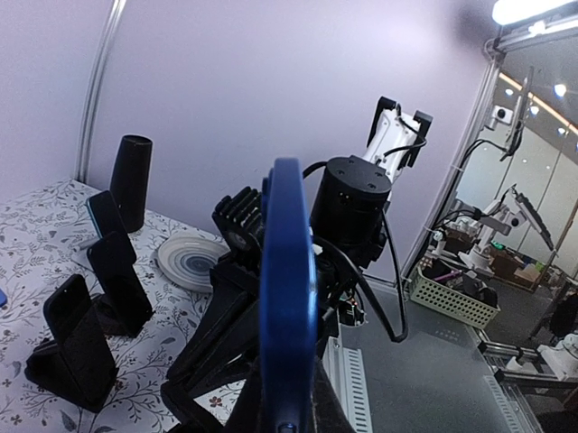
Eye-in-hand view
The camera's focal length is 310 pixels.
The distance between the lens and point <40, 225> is 532 mm.
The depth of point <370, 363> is 514 mm.
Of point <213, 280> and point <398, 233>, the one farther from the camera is point <398, 233>.
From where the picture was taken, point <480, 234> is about 1229 mm away.
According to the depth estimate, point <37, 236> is 496 mm from the camera.
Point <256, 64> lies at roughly 698 mm from the camera.
